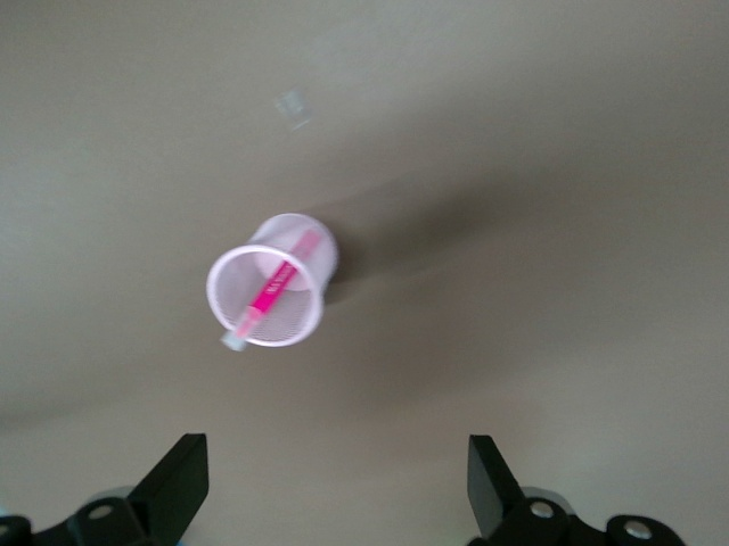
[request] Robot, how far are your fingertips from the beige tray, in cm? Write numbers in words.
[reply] Beige tray not visible.
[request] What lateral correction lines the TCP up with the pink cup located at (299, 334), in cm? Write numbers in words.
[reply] Five centimetres left.
